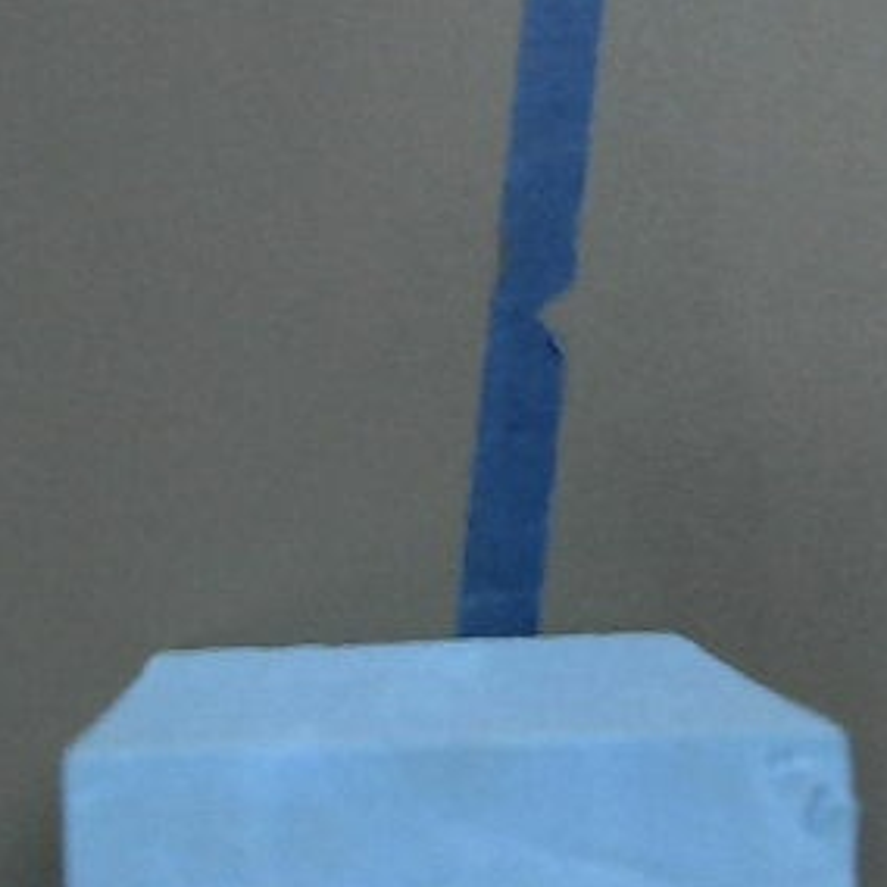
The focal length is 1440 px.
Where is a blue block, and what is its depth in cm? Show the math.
Pixel: (585, 813)
Edge pixels: (67, 813), (854, 813)
Span in pixels = 854 - 67 = 787 px
Real span: about 5.8 cm
Depth = focal length * real span / span in pixels = 1440 * 5.8 / 787 = 10.6 cm
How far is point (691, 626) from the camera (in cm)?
16.9
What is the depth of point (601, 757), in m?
0.107
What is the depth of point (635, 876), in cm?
10.6
